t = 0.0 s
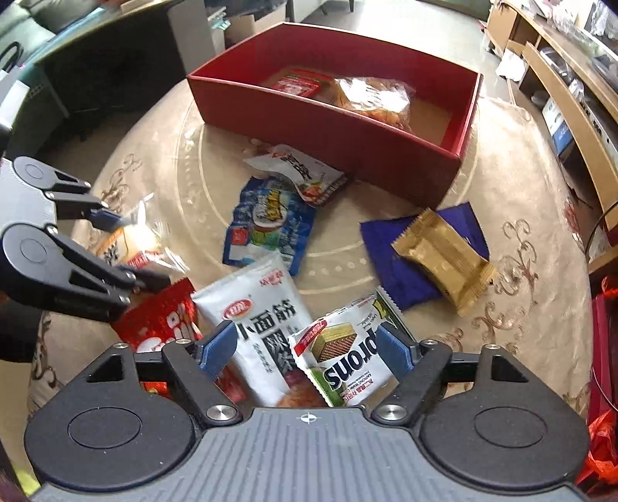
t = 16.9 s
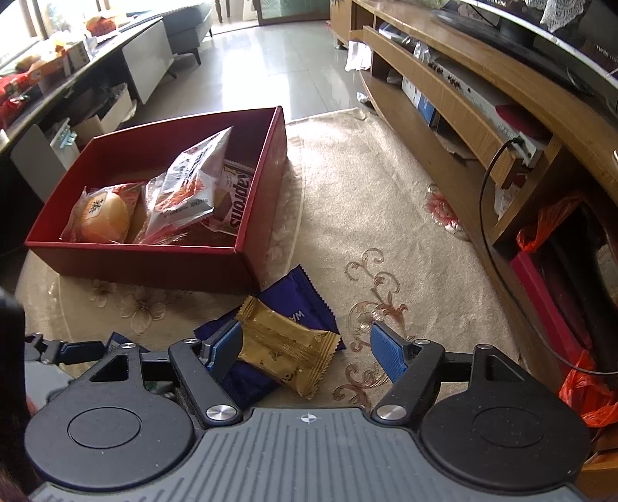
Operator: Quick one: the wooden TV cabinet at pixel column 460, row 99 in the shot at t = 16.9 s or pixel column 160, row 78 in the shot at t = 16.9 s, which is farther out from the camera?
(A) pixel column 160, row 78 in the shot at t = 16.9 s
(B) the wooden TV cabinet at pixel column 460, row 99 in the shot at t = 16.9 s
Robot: (A) pixel column 160, row 78 in the shot at t = 16.9 s
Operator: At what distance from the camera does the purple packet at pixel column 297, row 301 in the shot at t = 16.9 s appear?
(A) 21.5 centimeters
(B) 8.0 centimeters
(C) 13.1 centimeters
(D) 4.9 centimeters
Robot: (A) 21.5 centimeters
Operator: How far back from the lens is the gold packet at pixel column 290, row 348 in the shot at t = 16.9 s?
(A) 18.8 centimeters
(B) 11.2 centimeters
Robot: (A) 18.8 centimeters
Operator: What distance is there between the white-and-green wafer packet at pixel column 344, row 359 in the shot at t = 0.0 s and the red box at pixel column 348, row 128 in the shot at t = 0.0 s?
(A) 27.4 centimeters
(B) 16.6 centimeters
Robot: (B) 16.6 centimeters
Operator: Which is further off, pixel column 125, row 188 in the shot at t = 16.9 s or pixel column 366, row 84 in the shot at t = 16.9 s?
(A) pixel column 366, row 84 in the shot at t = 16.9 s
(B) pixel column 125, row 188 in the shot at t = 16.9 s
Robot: (A) pixel column 366, row 84 in the shot at t = 16.9 s
